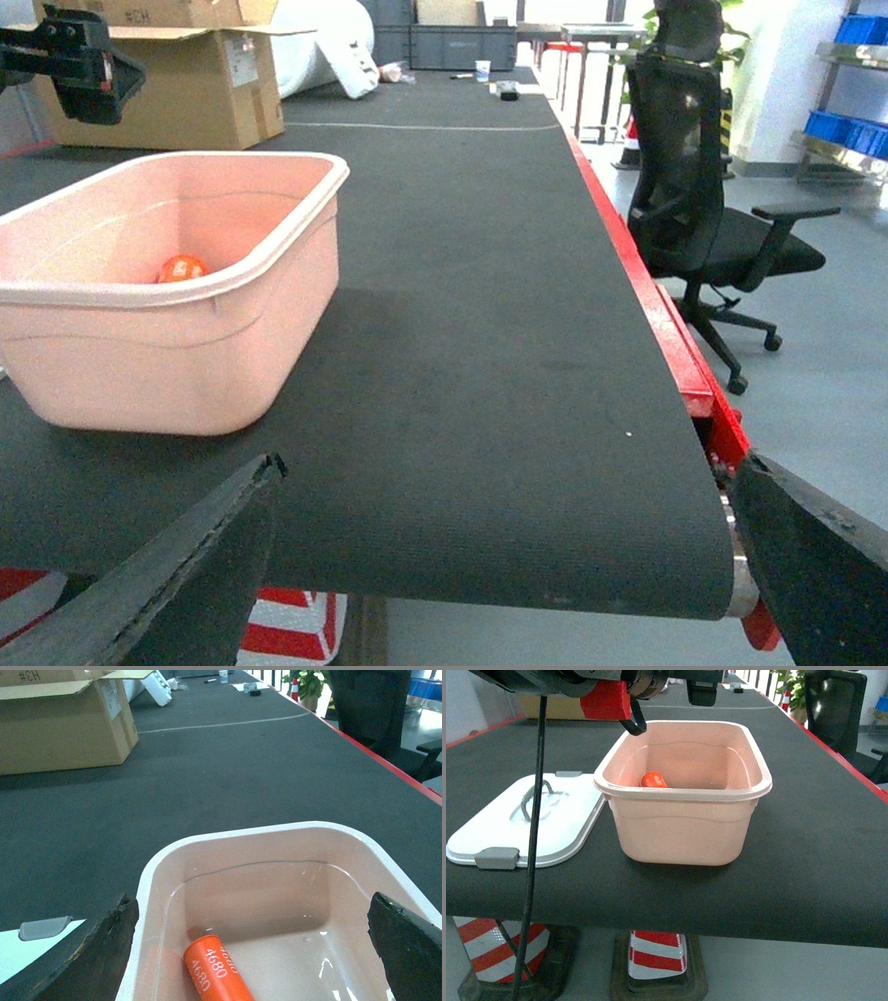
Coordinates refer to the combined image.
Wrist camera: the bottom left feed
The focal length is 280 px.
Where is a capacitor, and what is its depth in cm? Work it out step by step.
Pixel: (217, 971)
Edges: (196, 987), (234, 965)
Size in pixels = √((234 − 196)² + (987 − 965)²) = 44 px
Actual size ≈ 4.5 cm
Depth = focal length × actual size ÷ size in pixels = 280 × 4.5 ÷ 44 = 28.6 cm
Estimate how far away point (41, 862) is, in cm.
53.8
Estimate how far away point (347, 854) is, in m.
0.293
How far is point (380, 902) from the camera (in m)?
0.095
